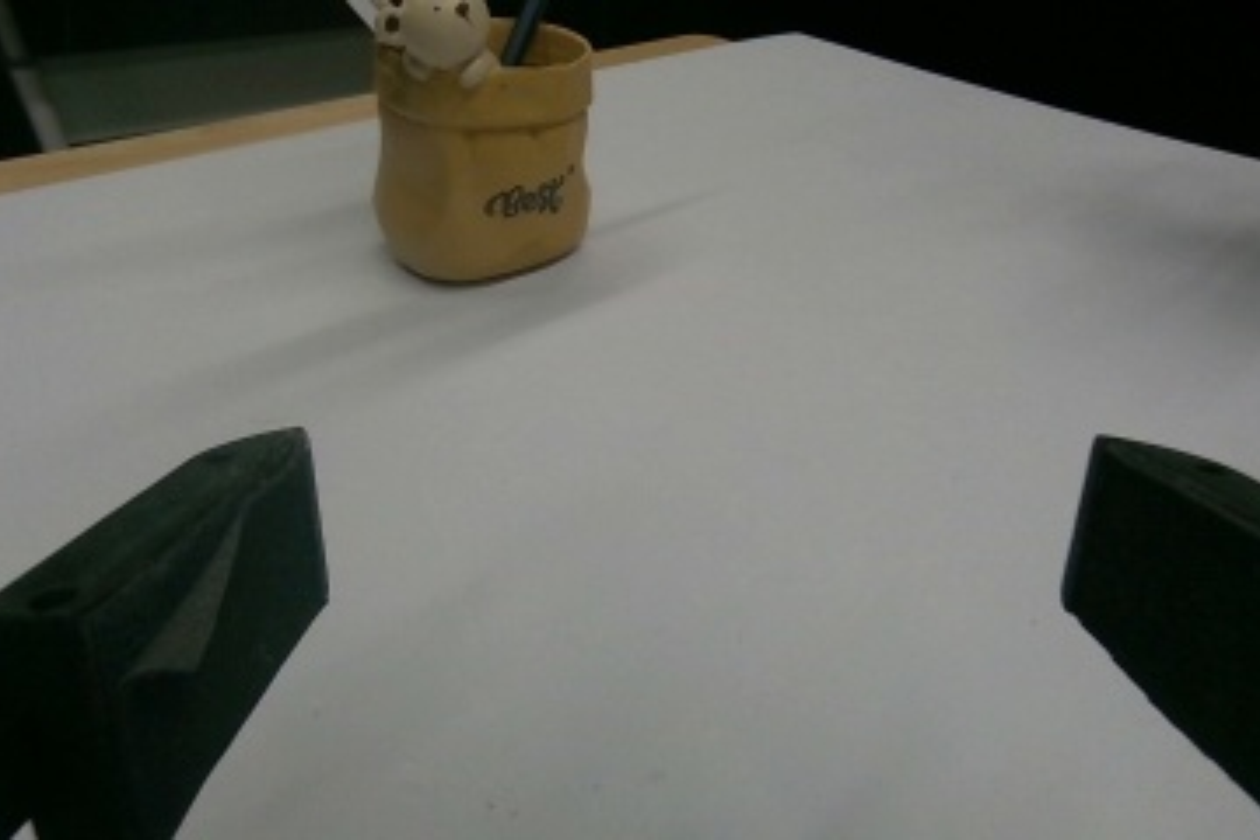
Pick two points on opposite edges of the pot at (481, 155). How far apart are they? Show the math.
Real size ~ 7.4 cm
Opposite edges: (379, 141), (586, 141)
Size in pixels = 586 - 379 = 207 px
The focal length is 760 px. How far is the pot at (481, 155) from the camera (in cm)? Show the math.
Depth = focal length * real size / size in pixels = 760 * 7.4 / 207 = 27.2 cm
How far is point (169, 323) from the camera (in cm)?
25.9
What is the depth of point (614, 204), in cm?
35.8
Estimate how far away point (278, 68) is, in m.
1.58
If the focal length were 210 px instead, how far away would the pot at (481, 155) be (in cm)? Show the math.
Depth = focal length * real size / size in pixels = 210 * 7.4 / 207 = 7.5 cm
